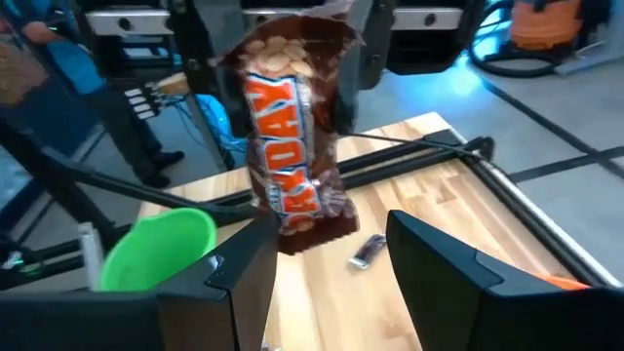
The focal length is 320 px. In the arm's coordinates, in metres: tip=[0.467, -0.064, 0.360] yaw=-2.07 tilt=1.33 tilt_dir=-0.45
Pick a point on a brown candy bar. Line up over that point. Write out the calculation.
Brown candy bar: at (285, 58)
Spot straight below the gripper: (341, 228)
Gap right in the picture ≈ -0.005 m
Gap up in the picture ≈ 0.013 m
Picture right, in the arm's axes = (cos(yaw), sin(yaw)) = (cos(-2.07), sin(-2.07)) = (-0.479, -0.878)
Picture up, in the arm's axes = (-sin(yaw), cos(yaw)) = (0.878, -0.479)
Move = gap right × picture right + gap up × picture up = -0.005 × (-0.479, -0.878) + 0.013 × (0.878, -0.479) = (0.014, -0.002) m
New position = tip + move = (0.467, -0.064) + (0.014, -0.002) = (0.481, -0.066) m
Length of the move = √(0.014² + (-0.002)²) = 0.014 m
Lined up already (within 0.02 m)? 0.014 < 0.02, so yes
